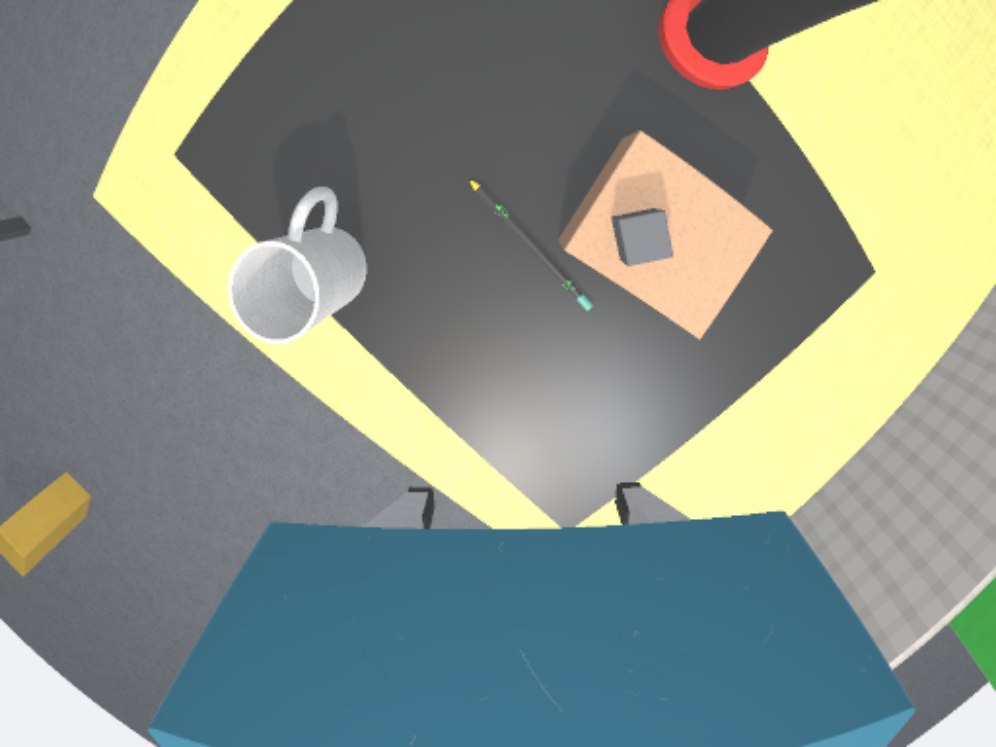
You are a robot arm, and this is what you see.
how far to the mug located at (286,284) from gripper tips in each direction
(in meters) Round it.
0.19 metres to the left, 0.01 metres up, 0.27 metres forward
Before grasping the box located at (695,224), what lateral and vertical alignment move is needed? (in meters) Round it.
0.12 metres to the right, 0.07 metres up
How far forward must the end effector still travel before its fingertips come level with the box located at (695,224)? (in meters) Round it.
0.22 metres
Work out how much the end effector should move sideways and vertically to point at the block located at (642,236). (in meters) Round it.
0.08 metres to the right, 0.06 metres up
